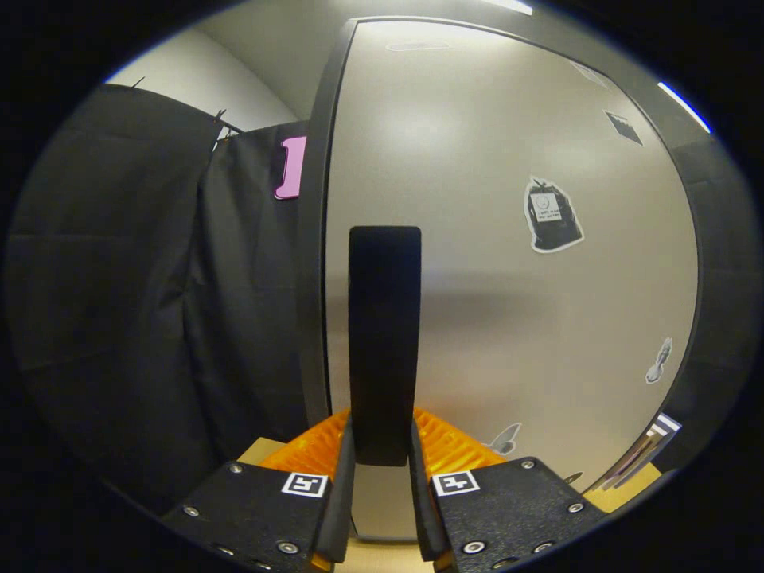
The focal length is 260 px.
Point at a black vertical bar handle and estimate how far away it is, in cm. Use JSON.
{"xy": [383, 271], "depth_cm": 9.7}
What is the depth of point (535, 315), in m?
0.143
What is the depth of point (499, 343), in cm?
14.6
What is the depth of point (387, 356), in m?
0.102
